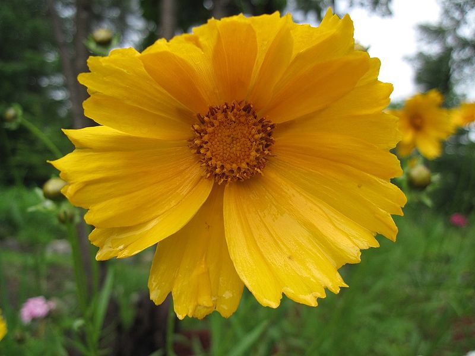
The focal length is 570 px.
the disc floret at [232, 142] span across: 1.4 cm.
the yellow petal at [131, 187] grasp width: 2.0 cm.
the disc floret at [232, 142] depth from viewpoint: 10.2 cm.
